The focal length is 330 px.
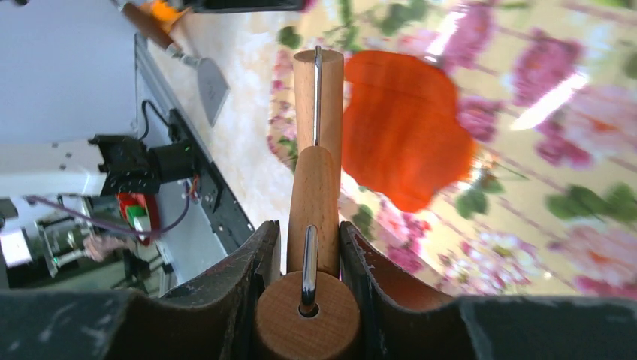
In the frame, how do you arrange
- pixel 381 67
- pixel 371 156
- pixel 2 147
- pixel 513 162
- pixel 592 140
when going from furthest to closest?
1. pixel 2 147
2. pixel 371 156
3. pixel 381 67
4. pixel 513 162
5. pixel 592 140

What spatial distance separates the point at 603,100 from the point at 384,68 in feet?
0.400

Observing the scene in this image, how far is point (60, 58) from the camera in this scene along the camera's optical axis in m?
0.606

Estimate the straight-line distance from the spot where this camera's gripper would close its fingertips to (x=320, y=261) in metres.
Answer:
0.054

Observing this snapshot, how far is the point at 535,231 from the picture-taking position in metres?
0.179

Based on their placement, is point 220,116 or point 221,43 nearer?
point 221,43

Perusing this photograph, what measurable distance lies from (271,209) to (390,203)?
196 millimetres

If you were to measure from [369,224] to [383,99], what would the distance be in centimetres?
10.3

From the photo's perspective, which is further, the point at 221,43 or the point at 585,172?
the point at 221,43

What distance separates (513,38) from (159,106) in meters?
0.645

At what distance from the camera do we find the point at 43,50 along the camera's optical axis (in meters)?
0.581

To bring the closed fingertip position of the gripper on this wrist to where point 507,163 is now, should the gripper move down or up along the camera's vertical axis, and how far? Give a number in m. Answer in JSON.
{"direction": "up", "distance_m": 0.031}

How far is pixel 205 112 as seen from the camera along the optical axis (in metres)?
0.488

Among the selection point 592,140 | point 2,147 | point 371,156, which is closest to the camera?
point 592,140

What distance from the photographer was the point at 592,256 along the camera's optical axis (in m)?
0.162

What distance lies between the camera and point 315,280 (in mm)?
81

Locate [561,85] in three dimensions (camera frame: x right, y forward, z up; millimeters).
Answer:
(117, 154, 47)

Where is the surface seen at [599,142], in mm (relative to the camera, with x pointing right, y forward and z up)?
(130, 149, 19)

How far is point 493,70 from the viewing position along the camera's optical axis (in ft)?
0.573

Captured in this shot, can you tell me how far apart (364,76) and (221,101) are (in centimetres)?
26.4

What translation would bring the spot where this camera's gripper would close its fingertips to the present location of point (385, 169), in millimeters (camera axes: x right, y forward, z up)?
(54, 96, 30)

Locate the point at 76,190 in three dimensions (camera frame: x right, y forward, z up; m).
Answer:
(-0.325, 0.431, -0.011)

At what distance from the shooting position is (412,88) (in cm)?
21.2

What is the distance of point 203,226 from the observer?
23.97 inches

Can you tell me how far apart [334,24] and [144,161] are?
1.215 ft

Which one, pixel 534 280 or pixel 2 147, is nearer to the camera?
pixel 534 280

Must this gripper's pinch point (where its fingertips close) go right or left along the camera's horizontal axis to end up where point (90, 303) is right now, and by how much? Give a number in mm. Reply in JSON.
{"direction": "left", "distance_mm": 20}
